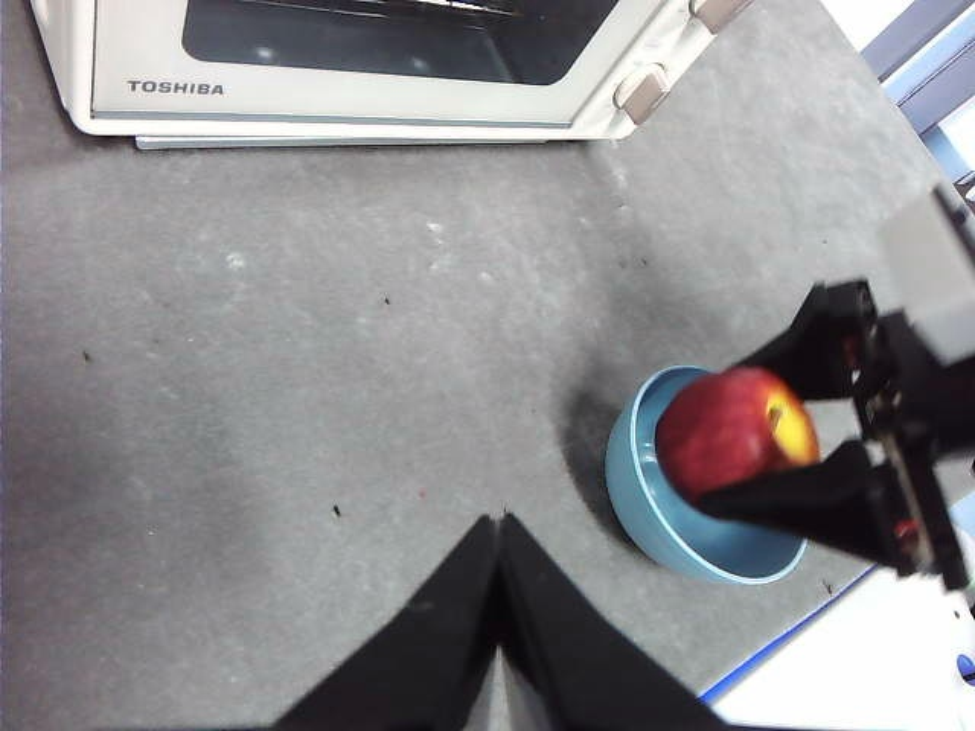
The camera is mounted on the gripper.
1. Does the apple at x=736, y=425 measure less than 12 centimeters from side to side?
Yes
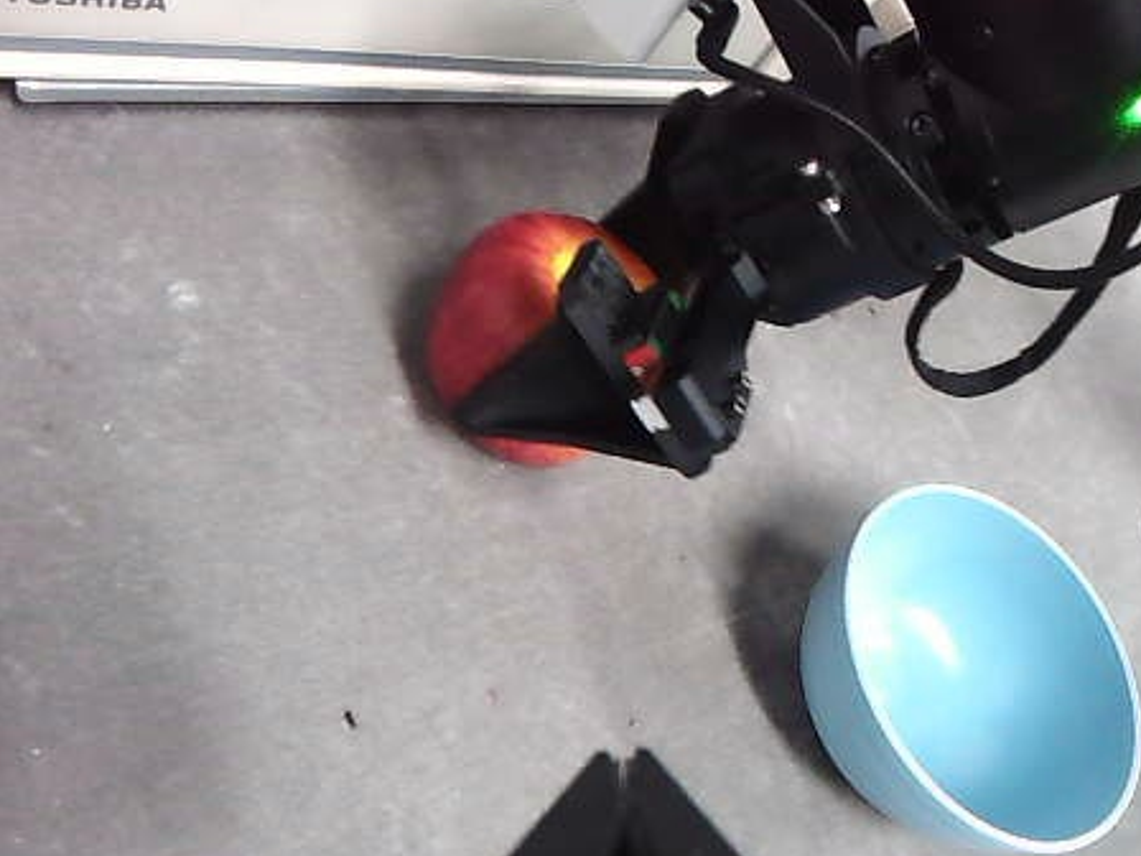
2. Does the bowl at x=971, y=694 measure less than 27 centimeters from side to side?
Yes
